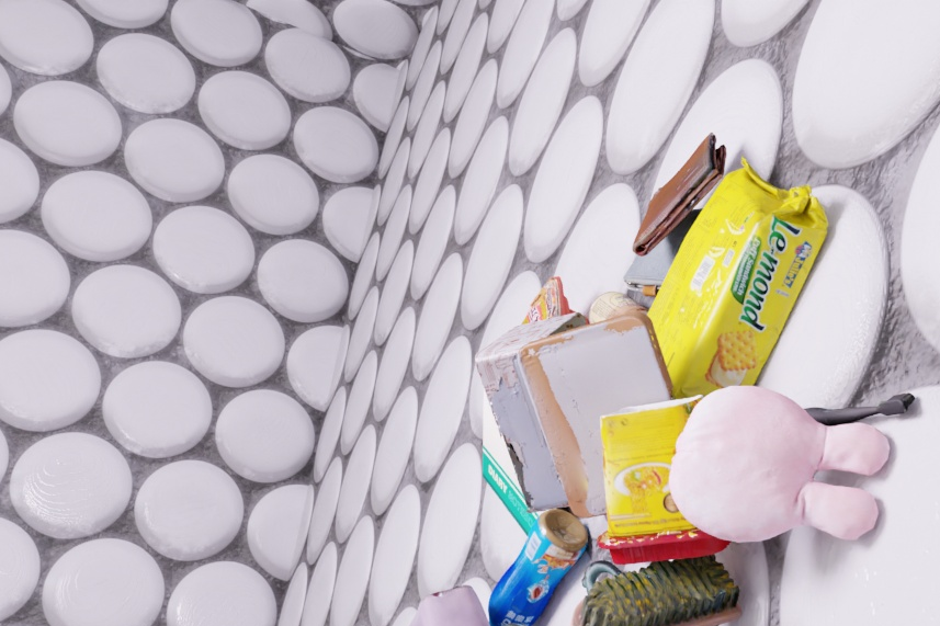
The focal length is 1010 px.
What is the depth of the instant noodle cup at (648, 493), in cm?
85.3
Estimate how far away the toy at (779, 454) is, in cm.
75.9
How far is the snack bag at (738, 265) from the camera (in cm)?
95.4
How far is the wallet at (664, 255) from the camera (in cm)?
110.6
